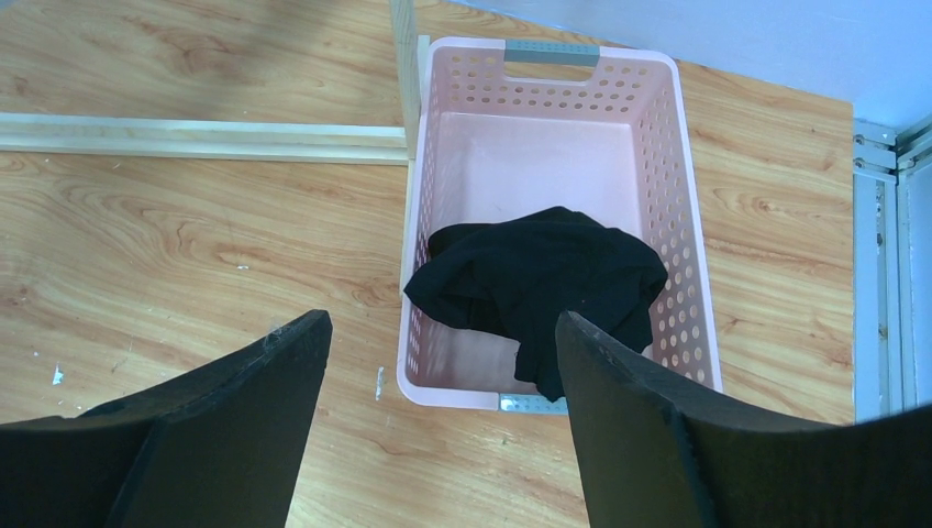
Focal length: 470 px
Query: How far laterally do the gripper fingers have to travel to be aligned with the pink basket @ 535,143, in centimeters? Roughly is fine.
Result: 8 centimeters right or so.
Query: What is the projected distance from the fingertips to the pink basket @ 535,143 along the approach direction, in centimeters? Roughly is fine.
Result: 30 centimeters in the pointing direction.
